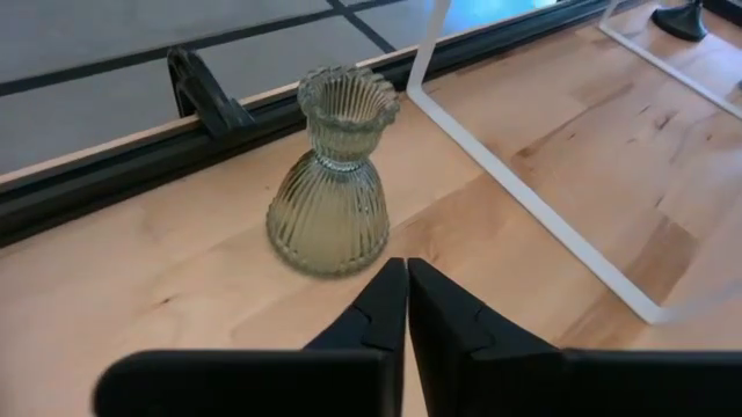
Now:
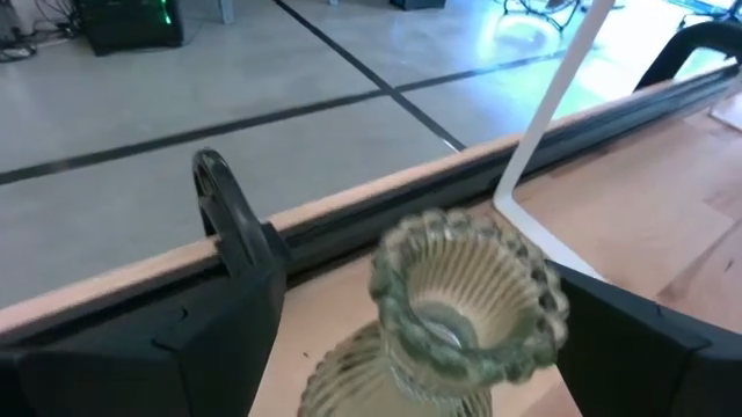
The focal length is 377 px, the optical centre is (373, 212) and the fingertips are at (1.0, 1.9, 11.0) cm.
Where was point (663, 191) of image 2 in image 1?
[541, 86]
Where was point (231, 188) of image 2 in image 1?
[203, 71]
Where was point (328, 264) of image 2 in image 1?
[279, 131]
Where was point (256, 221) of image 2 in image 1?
[224, 95]
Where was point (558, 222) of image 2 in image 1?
[457, 109]
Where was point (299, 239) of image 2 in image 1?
[258, 111]
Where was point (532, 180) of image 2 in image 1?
[441, 76]
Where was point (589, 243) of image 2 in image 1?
[476, 122]
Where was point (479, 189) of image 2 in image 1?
[395, 81]
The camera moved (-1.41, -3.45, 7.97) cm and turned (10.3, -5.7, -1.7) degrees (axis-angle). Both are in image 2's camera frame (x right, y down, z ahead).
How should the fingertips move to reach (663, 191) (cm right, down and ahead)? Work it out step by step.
Match in image 1: (541, 86)
Lens distortion: small
Without the rotation = (541, 86) rotated by (-10.3, 5.7, 1.7) degrees = (583, 159)
Parallax in x = 583 − 663 = -80 px
Pixels from centre = 583 − 373 = 210 px
Depth = (focal length × move right − pixels from centre × move ahead) ÷ parallax = (377 × (-1.41) − 210 × 7.97) ÷ (-80) = (-531.57 − 1673.7) ÷ (-80) = -2205.27 ÷ (-80) = 27.6 cm
Right of the camera ≈ 21.6 cm
Down from the camera ≈ -1.5 cm
Offset = (right, down, depth) − fingertips = (21.6, -1.5, 27.6) − (1.0, 1.9, 11.0) = (20.6, -3.4, 16.6) cm
Between the fingers? no
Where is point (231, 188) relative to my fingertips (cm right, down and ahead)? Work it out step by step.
Match in image 1: (203, 71)
Lens distortion: small
Without the rotation = (203, 71) rotated by (-10.3, 5.7, 1.7) degrees = (256, 144)
Parallax in y = 144 − 188 = -44 px
Pixels from centre = 144 − 212 = -68 px
Depth = (focal length × move down − pixels from centre × move ahead) ÷ parallax = (377 × (-3.45) − (-68) × 7.97) ÷ (-44) = (-1300.65 − (-541.96)) ÷ (-44) = -758.69 ÷ (-44) = 17.2 cm
Right of the camera = (x − centre x) × depth ÷ focal length = (231 − 373) × 17.2 ÷ 377 = -6.5 cm
Down from the camera = (y − centre y) × depth ÷ focal length = (188 − 212) × 17.2 ÷ 377 = -1.1 cm
Offset = (right, down, depth) − fingertips = (-6.5, -1.1, 17.2) − (1.0, 1.9, 11.0) = (-7.5, -3.0, 6.2) cm
Between the fingers? no
